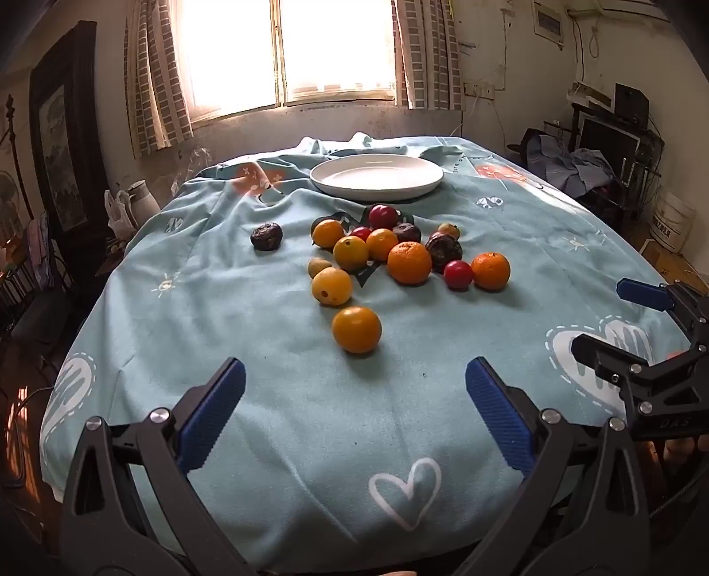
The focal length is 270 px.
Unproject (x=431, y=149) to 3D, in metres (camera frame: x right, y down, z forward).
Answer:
(0.190, -0.328, 0.600)

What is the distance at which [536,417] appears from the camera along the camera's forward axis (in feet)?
0.203

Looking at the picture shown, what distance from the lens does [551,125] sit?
1.065m

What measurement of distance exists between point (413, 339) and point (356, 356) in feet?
0.167

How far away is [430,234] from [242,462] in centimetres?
33.3

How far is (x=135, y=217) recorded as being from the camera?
0.800 metres

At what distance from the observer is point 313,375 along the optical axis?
201 mm

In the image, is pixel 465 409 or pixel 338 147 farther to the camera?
pixel 338 147

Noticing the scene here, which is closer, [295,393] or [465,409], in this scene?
[465,409]

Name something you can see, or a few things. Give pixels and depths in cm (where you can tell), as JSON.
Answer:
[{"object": "blue tablecloth", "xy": [265, 398], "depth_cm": 18.3}, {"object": "white jug", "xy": [142, 201], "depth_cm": 79.7}, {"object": "bright window", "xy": [288, 49]}, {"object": "empty white plate", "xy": [376, 176], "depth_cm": 53.1}, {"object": "bucket", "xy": [673, 221]}]

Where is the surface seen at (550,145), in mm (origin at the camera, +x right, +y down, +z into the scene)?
(967, -670, 964)

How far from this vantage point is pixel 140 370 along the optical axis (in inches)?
7.65

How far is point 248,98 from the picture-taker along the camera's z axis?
0.993 m

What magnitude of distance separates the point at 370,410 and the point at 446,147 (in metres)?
0.667

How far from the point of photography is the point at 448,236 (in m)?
0.286

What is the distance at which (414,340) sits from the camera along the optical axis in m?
0.223

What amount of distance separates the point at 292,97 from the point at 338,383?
129.0cm

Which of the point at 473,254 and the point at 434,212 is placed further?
the point at 434,212
